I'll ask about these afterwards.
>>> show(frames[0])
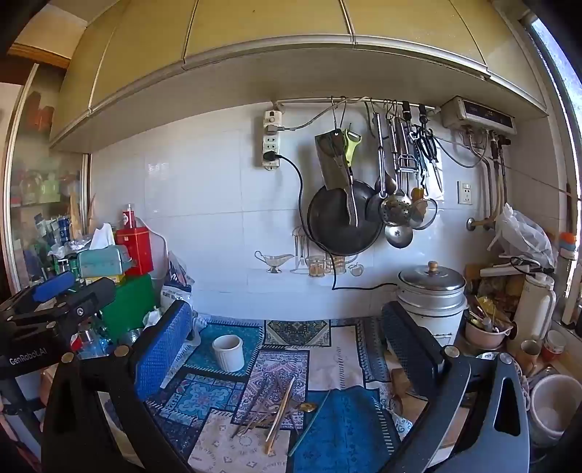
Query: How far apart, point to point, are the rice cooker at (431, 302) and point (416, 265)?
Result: The vector from the rice cooker at (431, 302) to point (416, 265) has a length of 24 centimetres.
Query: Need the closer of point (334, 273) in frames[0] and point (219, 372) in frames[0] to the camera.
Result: Out of point (334, 273) in frames[0] and point (219, 372) in frames[0], closest to the camera is point (219, 372) in frames[0].
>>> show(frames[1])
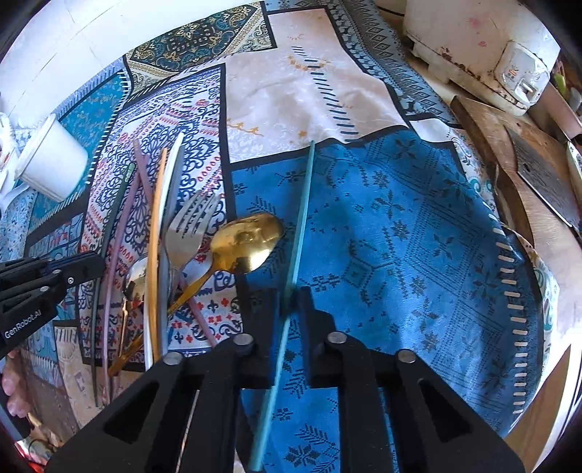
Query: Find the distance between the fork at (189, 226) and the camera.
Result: The distance from the camera to the fork at (189, 226) is 13 centimetres.
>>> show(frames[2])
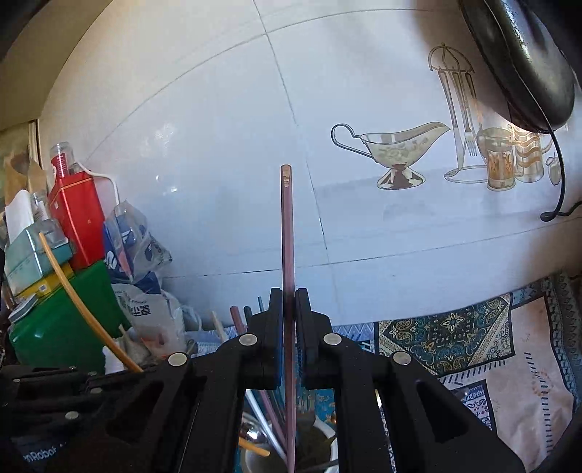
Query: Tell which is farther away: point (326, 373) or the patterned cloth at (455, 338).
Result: When point (326, 373) and the patterned cloth at (455, 338) are compared by camera distance, the farther is the patterned cloth at (455, 338).
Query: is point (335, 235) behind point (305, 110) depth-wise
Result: Yes
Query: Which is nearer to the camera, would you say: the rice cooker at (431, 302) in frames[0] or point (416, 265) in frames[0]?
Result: Between the rice cooker at (431, 302) in frames[0] and point (416, 265) in frames[0], the one closer to the camera is the rice cooker at (431, 302) in frames[0].
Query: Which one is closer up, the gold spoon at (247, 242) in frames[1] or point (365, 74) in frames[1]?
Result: Out of the gold spoon at (247, 242) in frames[1] and point (365, 74) in frames[1], closest to the camera is the gold spoon at (247, 242) in frames[1].
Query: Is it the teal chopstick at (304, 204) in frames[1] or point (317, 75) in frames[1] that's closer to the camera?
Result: The teal chopstick at (304, 204) in frames[1] and point (317, 75) in frames[1] differ in depth, and the closer of them is the teal chopstick at (304, 204) in frames[1].
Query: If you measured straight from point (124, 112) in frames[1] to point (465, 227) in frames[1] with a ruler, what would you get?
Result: A straight line from point (124, 112) in frames[1] to point (465, 227) in frames[1] would be 41 centimetres long.
